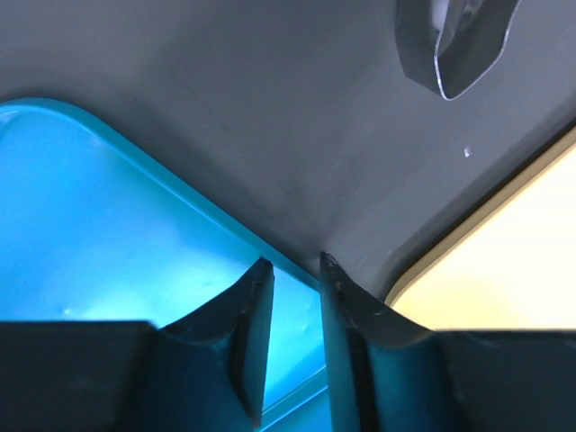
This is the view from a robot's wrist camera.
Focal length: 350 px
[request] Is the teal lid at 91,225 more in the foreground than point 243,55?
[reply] No
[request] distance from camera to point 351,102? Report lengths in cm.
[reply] About 11.9cm from the camera.
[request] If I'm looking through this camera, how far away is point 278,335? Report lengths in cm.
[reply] I'd estimate 17.5cm.
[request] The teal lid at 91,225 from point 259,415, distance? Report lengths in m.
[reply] It comes to 0.087m.
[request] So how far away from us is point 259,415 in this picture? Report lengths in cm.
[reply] Roughly 10.4cm.
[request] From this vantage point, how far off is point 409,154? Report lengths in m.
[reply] Around 0.133m.
